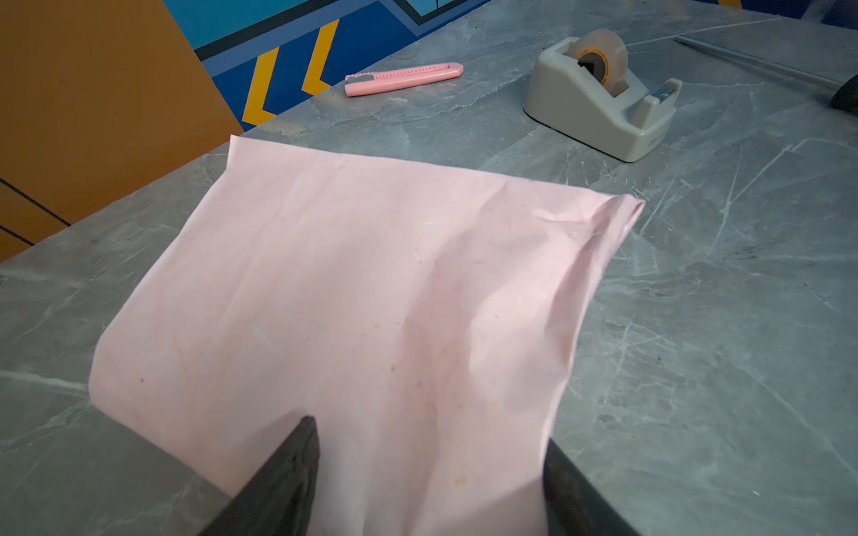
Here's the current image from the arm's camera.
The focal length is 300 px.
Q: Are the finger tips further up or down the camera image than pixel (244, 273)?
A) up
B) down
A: B
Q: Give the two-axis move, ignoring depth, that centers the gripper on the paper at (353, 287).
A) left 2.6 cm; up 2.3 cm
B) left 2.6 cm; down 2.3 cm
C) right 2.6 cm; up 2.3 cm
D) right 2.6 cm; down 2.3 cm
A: A
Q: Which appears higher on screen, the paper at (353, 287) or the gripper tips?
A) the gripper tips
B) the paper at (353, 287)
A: B
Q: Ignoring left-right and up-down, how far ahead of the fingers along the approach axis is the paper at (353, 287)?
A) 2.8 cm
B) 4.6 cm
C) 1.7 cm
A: B
